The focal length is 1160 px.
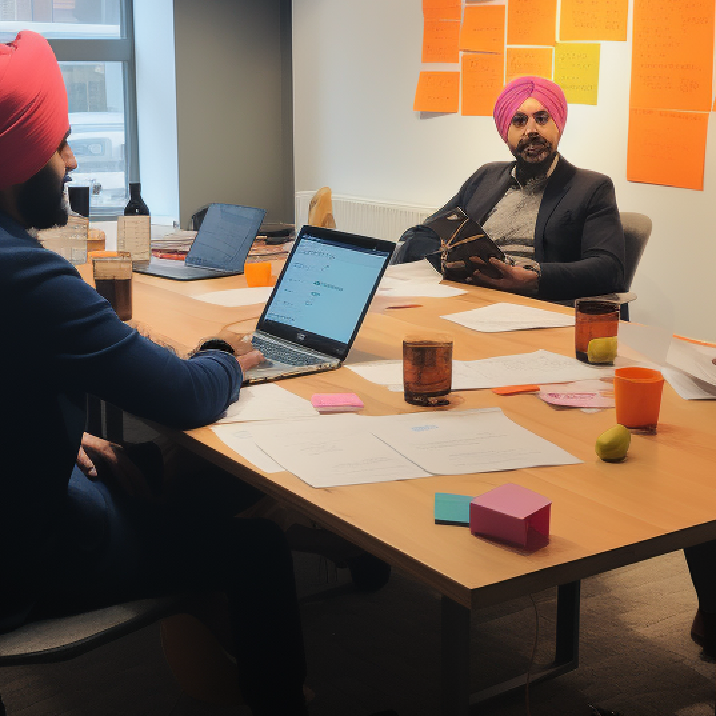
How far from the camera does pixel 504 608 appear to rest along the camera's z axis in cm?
284

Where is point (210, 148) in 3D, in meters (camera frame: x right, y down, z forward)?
(-0.71, -1.01, 5.58)

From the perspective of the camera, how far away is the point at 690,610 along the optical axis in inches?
111

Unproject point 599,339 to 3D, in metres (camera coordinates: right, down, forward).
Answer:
(0.47, -0.04, 2.24)

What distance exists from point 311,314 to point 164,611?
31.4 inches

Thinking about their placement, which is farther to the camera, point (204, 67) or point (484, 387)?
point (204, 67)

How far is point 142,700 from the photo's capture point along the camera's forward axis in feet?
8.07

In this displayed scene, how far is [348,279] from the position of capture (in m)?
2.30

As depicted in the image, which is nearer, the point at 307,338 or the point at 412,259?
the point at 307,338

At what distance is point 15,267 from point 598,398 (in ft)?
3.32

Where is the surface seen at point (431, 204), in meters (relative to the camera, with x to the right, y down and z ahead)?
(0.31, -0.65, 4.90)

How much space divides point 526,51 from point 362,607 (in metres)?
2.37

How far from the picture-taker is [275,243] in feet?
12.5

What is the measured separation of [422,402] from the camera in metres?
2.01

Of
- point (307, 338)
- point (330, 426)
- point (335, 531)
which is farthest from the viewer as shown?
point (307, 338)

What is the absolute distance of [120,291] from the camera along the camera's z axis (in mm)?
2697

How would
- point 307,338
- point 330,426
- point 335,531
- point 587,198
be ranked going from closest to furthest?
point 335,531
point 330,426
point 307,338
point 587,198

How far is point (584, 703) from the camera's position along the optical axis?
2.41 m

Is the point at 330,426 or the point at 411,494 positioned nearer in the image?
the point at 411,494

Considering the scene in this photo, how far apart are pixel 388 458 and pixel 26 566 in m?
0.54

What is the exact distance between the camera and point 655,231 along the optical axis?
397cm

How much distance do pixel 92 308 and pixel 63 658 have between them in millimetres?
478

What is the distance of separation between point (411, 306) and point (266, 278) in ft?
1.56
